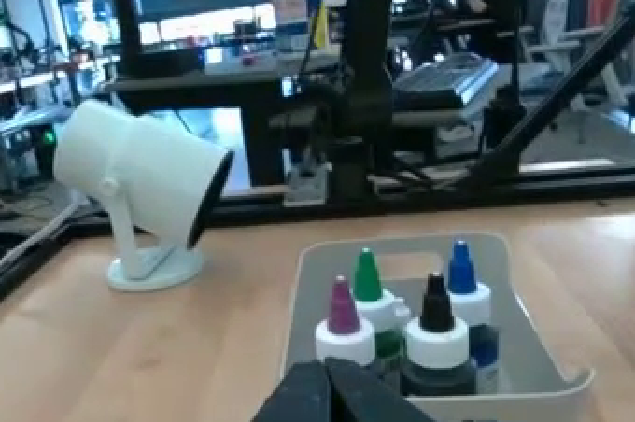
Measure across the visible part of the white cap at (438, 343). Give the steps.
Real size: about 2.6 cm
Edges: (406, 343), (467, 343)
Size in the image = 467 - 406 = 61 px
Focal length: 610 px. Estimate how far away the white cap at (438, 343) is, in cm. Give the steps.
Distance from the camera = focal length * real size / size in the image = 610 * 2.6 / 61 = 26.0 cm
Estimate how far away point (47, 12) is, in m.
4.22
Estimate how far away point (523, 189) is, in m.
0.72
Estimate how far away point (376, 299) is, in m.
0.30
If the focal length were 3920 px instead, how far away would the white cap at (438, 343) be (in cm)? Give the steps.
Distance from the camera = focal length * real size / size in the image = 3920 * 2.6 / 61 = 167.1 cm
